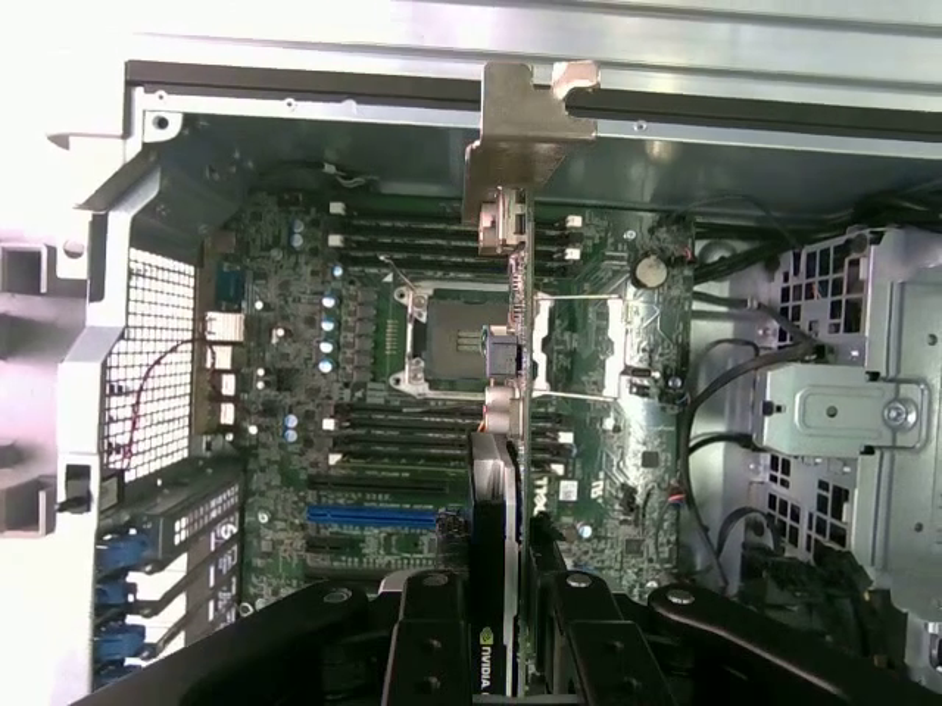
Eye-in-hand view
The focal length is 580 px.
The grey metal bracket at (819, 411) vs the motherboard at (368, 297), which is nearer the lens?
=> the grey metal bracket
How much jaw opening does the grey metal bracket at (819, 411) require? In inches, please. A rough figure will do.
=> around 2 in
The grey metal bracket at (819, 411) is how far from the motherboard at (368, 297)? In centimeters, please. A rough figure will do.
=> around 27 cm
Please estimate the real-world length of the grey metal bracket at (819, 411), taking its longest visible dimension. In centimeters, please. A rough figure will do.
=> around 9 cm
